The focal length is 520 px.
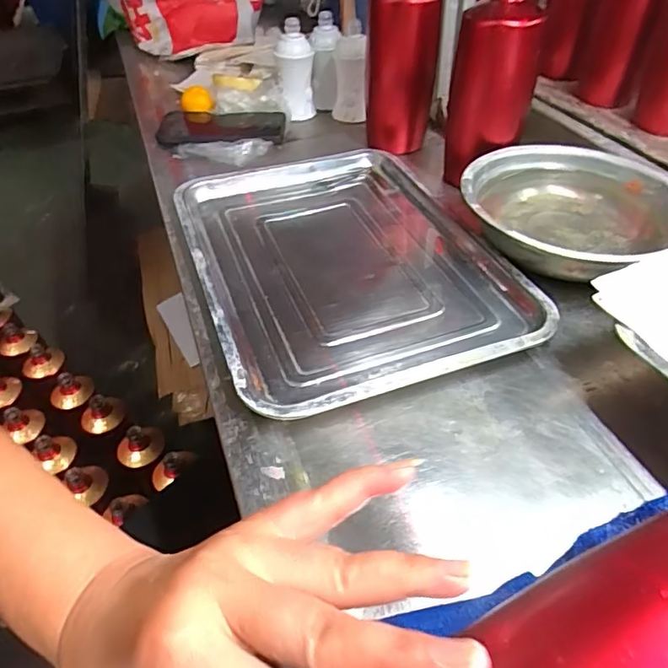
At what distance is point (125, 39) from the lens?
1126 millimetres

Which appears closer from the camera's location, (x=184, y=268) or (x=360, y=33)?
(x=184, y=268)

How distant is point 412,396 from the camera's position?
1.234ft

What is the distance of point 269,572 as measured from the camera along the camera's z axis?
0.608 feet

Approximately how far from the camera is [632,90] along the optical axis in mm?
682

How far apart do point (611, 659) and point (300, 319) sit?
1.073 feet

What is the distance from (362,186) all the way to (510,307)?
24.3cm

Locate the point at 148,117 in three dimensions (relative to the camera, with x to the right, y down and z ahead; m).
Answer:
(-0.361, -0.421, 1.016)

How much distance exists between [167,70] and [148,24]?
8.9cm

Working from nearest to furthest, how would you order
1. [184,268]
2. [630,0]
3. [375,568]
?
[375,568], [184,268], [630,0]

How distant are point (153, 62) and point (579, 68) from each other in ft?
2.435

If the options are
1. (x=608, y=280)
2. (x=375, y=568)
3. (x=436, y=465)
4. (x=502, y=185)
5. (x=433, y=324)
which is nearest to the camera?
(x=375, y=568)

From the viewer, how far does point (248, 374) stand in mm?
365

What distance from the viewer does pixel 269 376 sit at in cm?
38.3

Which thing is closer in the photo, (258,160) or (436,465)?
(436,465)

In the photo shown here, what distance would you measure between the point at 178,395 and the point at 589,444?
95.1 cm

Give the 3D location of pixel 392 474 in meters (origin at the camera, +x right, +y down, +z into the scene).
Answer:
(0.024, 0.058, 0.214)

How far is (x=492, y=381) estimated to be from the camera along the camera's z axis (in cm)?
38.8

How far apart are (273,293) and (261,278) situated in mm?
23

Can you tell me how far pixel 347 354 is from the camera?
1.326 feet

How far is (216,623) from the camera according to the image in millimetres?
163

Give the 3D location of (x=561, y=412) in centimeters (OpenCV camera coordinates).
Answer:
(15.8, 5.4, 36.3)

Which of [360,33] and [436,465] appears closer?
[436,465]
